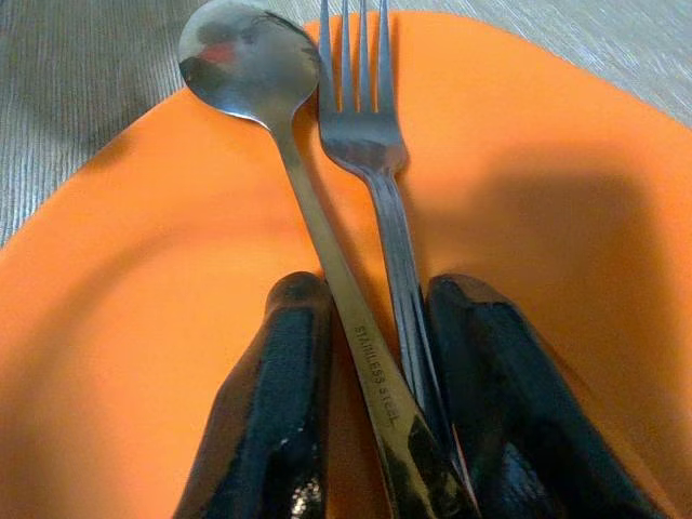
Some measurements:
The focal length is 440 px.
Question: Judging by depth only, is the fork near (x=357, y=120) nearer to the viewer than the point at (x=144, y=277)?
Answer: No.

Question: How far away from the viewer does the spoon near (x=251, y=55) sit?
Answer: Approximately 12.8 centimeters.

Question: I need the actual distance from the fork near (x=357, y=120) to the spoon near (x=251, y=55), not the on-screen one.
Answer: ~3.7 centimeters

Question: Report the depth value at the point at (x=58, y=374).
Answer: The camera is 8.9 centimeters from the point at (x=58, y=374).

Question: Find the distance between the point at (x=111, y=172) and the camera.
Answer: Its depth is about 10.6 centimeters.

